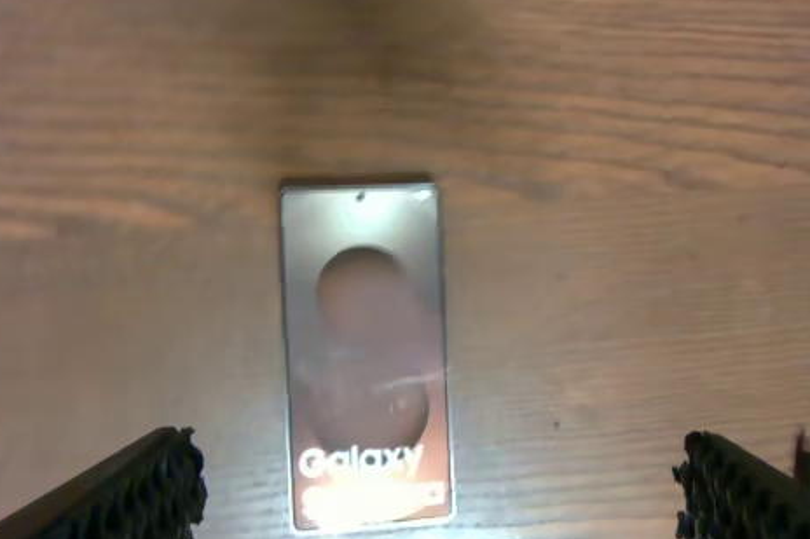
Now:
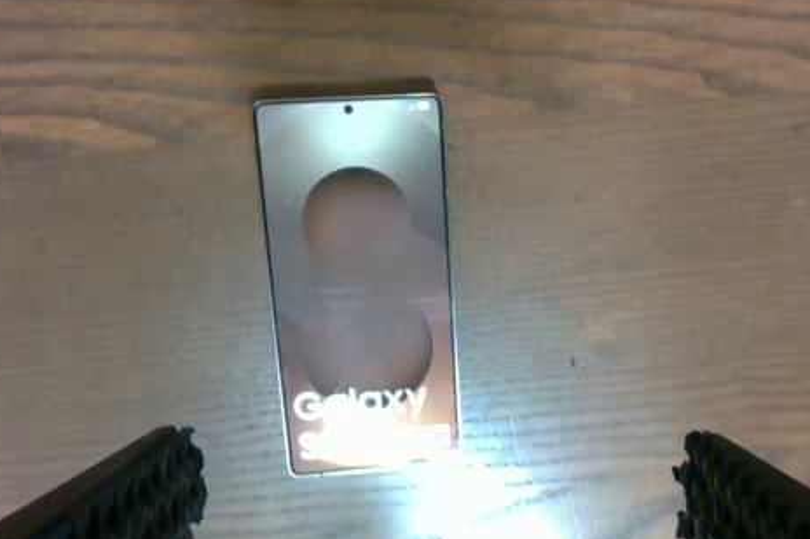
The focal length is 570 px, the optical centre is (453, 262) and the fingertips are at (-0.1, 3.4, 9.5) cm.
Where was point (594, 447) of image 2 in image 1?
[578, 509]
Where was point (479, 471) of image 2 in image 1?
[470, 532]
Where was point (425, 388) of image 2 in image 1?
[421, 446]
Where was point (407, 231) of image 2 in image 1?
[408, 302]
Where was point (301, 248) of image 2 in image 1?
[314, 317]
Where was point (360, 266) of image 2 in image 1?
[365, 333]
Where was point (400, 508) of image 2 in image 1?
out of view
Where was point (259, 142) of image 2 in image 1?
[282, 223]
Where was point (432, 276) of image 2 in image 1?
[428, 344]
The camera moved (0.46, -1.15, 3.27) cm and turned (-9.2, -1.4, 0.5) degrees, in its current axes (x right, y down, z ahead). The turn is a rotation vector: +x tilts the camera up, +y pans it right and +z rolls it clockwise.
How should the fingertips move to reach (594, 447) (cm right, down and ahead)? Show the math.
In image 1: (578, 509)
Lens distortion: small
Corrected for the turn = (578, 509) rotated by (9.2, 1.4, -0.5) degrees = (587, 406)
Parallax in y = 406 - 447 = -41 px
Pixels from centre = 406 - 262 = 144 px
Depth = (focal length * move down - pixels from centre * move ahead) / parallax = (570 * (-1.15) - 144 * 3.27) / (-41) = (-655.5 - 470.88) / (-41) = -1126.38 / (-41) = 27.5 cm
Right of the camera = (x - centre x) * depth / focal length = (594 - 453) * 27.5 / 570 = 6.8 cm
Down from the camera = (y - centre y) * depth / focal length = (447 - 262) * 27.5 / 570 = 8.9 cm
Offset = (right, down, depth) - fingertips = (6.8, 8.9, 27.5) - (-0.1, 3.4, 9.5) = (6.9, 5.5, 18.0) cm
Would the fingertips close on that exact spot? no
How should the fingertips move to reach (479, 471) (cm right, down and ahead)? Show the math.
In image 1: (470, 532)
Lens distortion: small
Corrected for the turn = (470, 532) rotated by (9.2, 1.4, -0.5) degrees = (484, 427)
Parallax in y = 427 - 471 = -44 px
Pixels from centre = 427 - 262 = 165 px
Depth = (focal length * move down - pixels from centre * move ahead) / parallax = (570 * (-1.15) - 165 * 3.27) / (-44) = (-655.5 - 539.55) / (-44) = -1195.05 / (-44) = 27.2 cm
Right of the camera = (x - centre x) * depth / focal length = (479 - 453) * 27.2 / 570 = 1.2 cm
Down from the camera = (y - centre y) * depth / focal length = (471 - 262) * 27.2 / 570 = 10.0 cm
Offset = (right, down, depth) - fingertips = (1.2, 10.0, 27.2) - (-0.1, 3.4, 9.5) = (1.3, 6.6, 17.7) cm
Would the fingertips close on that exact spot? no
